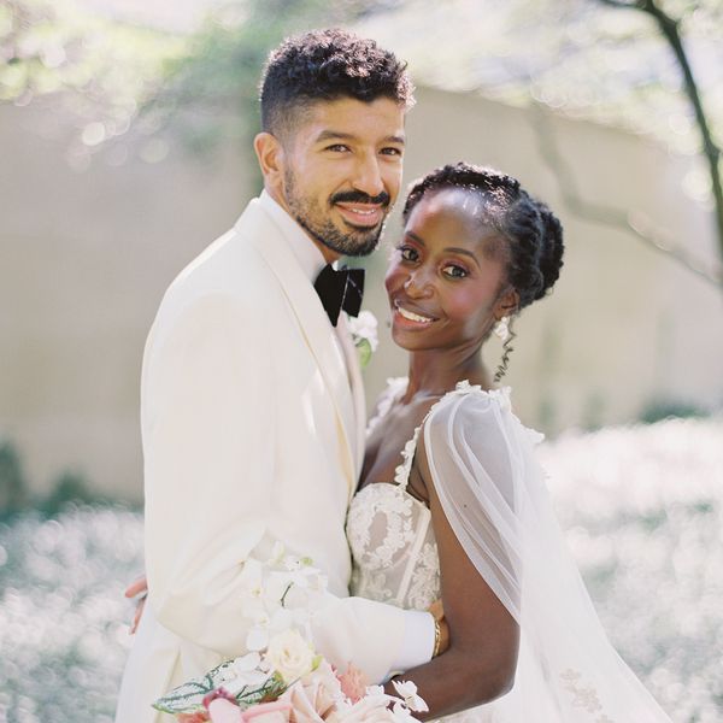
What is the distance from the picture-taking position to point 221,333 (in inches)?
87.9

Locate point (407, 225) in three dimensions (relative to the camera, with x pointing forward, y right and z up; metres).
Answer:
(2.85, 0.12, 0.35)

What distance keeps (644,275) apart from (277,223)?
1088cm

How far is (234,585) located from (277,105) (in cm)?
113

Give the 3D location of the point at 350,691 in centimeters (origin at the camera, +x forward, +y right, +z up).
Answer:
(206, -2, -61)

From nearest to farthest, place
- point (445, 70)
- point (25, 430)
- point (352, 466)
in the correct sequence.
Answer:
point (352, 466) < point (25, 430) < point (445, 70)

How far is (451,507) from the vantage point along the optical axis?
2406mm

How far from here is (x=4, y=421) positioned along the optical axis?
304 inches

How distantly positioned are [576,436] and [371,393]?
2.90 metres

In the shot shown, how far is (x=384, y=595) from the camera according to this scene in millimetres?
2539

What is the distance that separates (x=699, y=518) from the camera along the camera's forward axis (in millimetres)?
7836

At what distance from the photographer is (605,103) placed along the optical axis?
10633mm

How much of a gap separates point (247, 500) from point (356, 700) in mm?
432

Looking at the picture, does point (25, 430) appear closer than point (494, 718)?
No

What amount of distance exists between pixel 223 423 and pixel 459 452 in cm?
55

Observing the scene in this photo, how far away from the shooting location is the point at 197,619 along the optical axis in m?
2.17

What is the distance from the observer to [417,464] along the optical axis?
2545mm

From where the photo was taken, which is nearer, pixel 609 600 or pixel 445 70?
pixel 609 600

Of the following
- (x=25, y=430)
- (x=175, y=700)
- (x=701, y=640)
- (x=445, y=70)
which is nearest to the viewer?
(x=175, y=700)

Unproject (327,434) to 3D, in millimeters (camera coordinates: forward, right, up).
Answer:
(2412, -74, -158)

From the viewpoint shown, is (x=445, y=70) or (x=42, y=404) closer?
(x=42, y=404)

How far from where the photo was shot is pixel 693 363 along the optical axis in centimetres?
1382

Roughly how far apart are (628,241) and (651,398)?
1959mm
